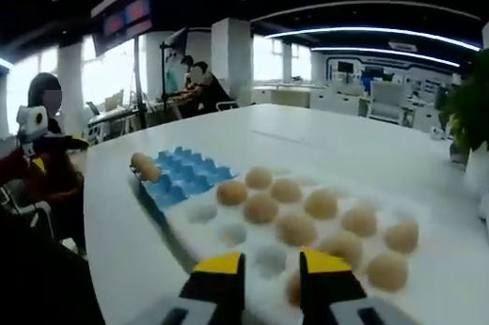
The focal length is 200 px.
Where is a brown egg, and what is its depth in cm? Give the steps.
Location: (230, 193)
Endpoints: (232, 180), (232, 205)
Apparent size = 205 - 180 = 25 px
Physical size ~ 3.2 cm
Distance = focal length * physical size / apparent size = 200 * 3.2 / 25 = 25.6 cm
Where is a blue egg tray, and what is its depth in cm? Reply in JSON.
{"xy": [189, 173], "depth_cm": 33.1}
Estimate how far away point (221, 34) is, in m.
3.826
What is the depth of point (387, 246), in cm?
16.3
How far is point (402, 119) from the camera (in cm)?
207.5
